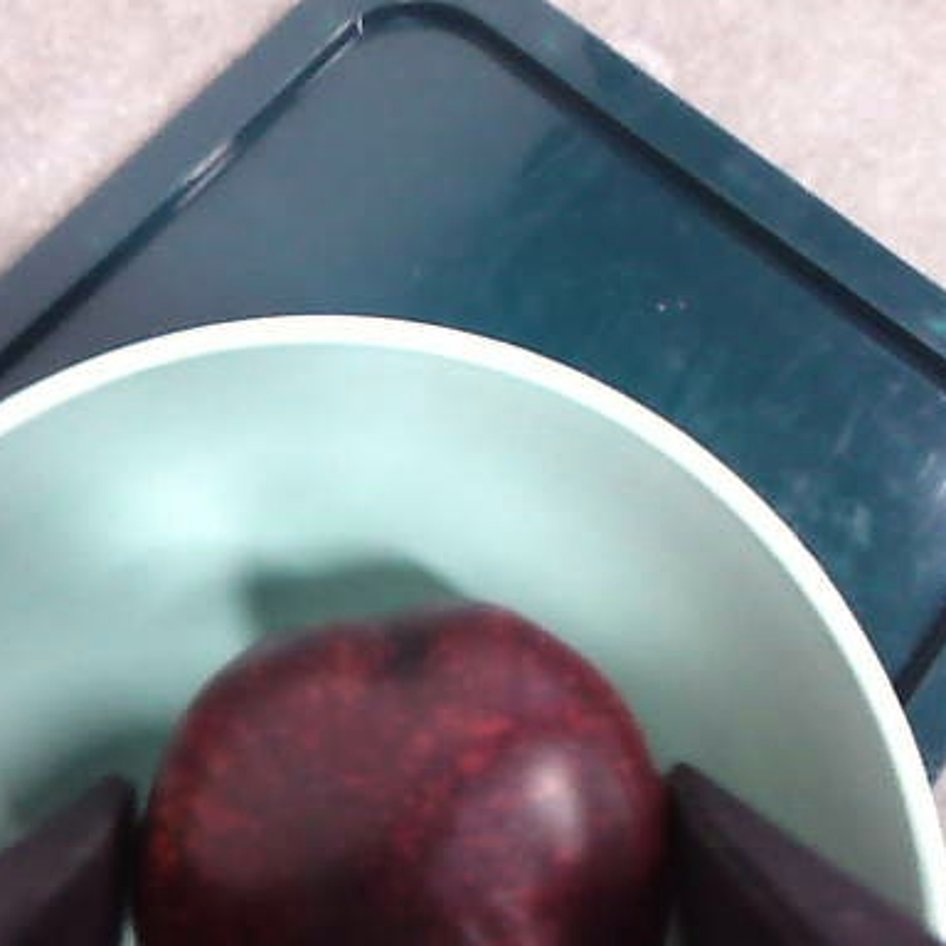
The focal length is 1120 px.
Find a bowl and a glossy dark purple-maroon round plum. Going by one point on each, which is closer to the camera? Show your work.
Bowl: at (3, 631), depth: about 13.9 cm
Glossy dark purple-maroon round plum: at (402, 895), depth: about 9.7 cm
Comparison: 9.7 < 13.9
Answer: glossy dark purple-maroon round plum
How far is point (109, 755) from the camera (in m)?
0.16
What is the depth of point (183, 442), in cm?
13.7
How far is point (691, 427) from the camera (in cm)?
18.9
